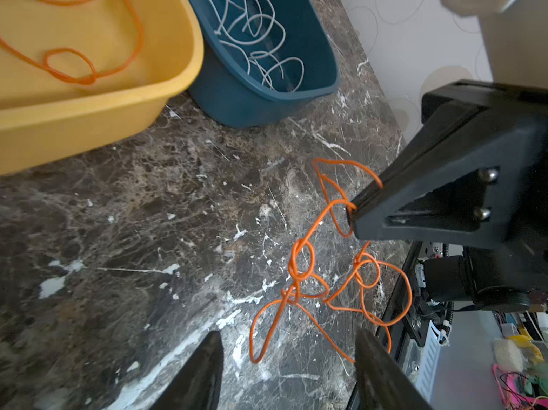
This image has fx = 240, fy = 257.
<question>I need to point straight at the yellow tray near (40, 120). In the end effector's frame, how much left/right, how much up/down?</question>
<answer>0.09 m to the left, 0.08 m up</answer>
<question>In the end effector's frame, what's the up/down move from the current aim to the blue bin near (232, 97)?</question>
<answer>0.08 m up</answer>
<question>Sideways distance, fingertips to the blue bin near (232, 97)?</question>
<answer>0.04 m to the left</answer>
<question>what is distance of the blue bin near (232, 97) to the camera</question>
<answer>0.17 m</answer>
